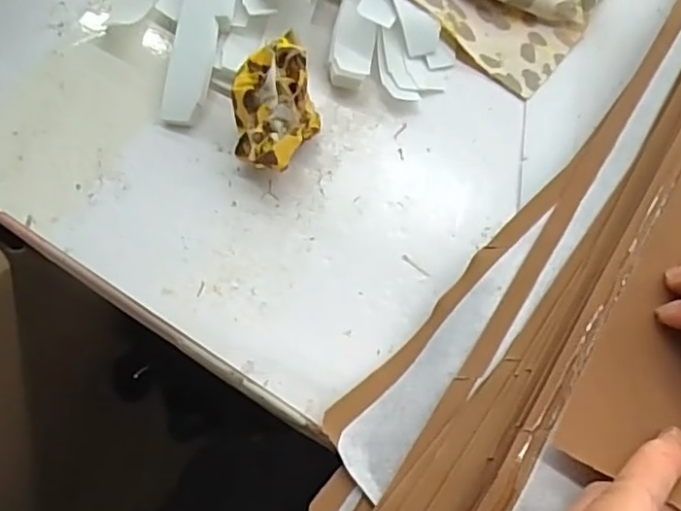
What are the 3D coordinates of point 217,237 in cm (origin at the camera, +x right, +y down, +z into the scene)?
(-5.9, -0.9, 30.1)

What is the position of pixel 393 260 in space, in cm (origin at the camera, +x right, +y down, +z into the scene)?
(2.6, 0.3, 30.0)

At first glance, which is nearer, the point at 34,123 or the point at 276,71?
the point at 276,71

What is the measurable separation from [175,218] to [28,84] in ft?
0.356

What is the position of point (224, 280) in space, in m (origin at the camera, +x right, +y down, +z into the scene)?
(-0.054, 0.012, 0.294)

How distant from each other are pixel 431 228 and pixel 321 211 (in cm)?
5.5

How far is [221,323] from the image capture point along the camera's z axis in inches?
11.25

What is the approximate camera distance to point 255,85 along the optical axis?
0.288 metres

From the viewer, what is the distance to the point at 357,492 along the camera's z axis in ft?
0.813

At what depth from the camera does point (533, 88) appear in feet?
1.081

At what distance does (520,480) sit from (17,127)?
282mm

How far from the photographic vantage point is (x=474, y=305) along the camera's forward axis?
0.882 ft

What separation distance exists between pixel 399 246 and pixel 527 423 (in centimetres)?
10.5

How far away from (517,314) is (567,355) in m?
0.028

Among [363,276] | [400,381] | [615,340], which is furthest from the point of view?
[363,276]

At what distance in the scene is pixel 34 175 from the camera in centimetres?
30.6

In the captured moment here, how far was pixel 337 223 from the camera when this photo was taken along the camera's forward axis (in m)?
0.305

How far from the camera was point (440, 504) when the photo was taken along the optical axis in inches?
9.13

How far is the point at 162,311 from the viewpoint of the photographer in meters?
0.286

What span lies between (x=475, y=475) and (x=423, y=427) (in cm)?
2.8

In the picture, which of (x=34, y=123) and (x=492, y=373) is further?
(x=34, y=123)

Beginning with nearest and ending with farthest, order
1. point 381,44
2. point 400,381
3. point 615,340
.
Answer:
point 615,340 < point 400,381 < point 381,44

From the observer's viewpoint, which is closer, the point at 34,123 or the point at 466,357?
the point at 466,357
